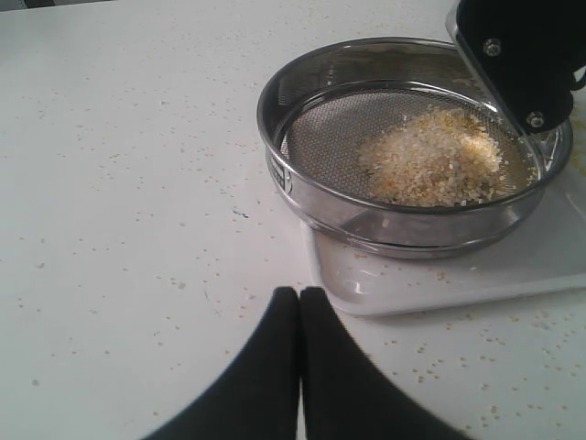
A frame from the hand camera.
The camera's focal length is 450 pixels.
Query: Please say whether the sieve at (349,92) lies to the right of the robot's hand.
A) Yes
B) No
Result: A
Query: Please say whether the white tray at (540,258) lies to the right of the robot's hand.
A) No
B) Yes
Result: B
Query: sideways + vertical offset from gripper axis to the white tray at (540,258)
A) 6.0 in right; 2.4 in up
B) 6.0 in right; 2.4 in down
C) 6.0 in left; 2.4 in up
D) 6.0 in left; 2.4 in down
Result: B
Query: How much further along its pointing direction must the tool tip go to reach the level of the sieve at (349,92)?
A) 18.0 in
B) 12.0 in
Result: B
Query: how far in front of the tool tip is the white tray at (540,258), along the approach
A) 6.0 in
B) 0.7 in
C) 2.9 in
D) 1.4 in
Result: A
